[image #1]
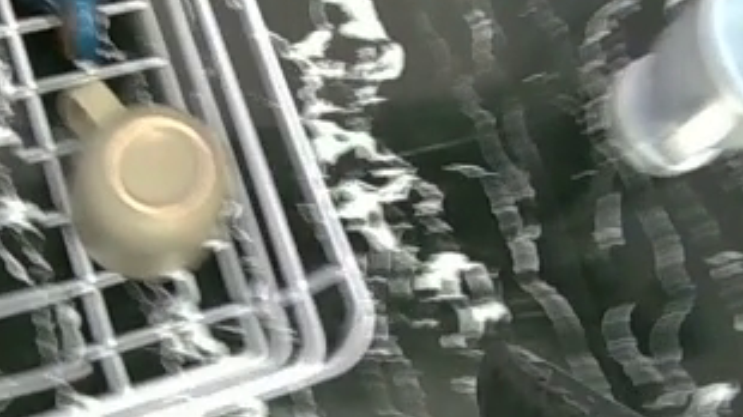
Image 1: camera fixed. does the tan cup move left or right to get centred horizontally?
right
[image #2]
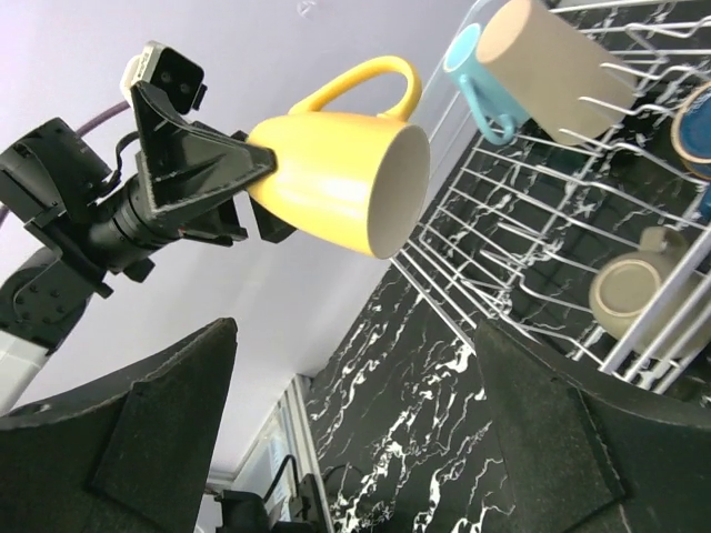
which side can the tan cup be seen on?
right
